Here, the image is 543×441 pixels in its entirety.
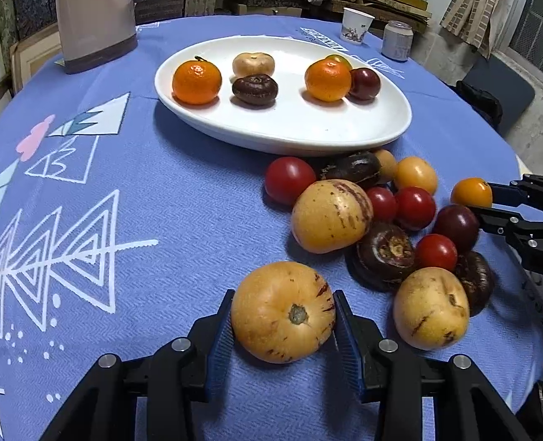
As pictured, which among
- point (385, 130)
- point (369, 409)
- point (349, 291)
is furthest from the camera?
point (385, 130)

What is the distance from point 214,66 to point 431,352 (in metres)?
0.27

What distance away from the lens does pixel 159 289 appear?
12.4 centimetres

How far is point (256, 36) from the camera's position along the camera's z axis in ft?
0.94

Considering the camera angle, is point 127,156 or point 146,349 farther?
point 127,156

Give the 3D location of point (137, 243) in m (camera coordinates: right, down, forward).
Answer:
(-0.080, 0.013, 0.138)

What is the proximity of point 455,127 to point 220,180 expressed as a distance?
13.67 inches

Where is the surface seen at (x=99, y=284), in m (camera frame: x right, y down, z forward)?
(-0.099, 0.035, 0.119)

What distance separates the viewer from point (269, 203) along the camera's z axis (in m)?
0.17

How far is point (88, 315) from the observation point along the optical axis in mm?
108

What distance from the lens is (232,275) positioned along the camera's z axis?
134 millimetres

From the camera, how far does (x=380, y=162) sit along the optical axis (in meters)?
0.17

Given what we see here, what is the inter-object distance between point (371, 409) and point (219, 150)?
0.20m

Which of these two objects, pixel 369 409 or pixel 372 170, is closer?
pixel 369 409

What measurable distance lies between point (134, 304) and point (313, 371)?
0.321 ft

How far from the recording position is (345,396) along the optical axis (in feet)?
0.33

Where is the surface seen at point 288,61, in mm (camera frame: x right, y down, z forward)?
(19, -212, 295)

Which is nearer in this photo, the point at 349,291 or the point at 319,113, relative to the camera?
the point at 349,291

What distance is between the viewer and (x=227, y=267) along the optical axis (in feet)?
0.45

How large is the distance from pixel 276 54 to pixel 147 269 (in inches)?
12.27

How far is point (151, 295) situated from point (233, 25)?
0.58m

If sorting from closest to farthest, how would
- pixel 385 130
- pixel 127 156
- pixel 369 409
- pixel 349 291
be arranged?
1. pixel 369 409
2. pixel 349 291
3. pixel 127 156
4. pixel 385 130

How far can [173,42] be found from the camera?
356 mm
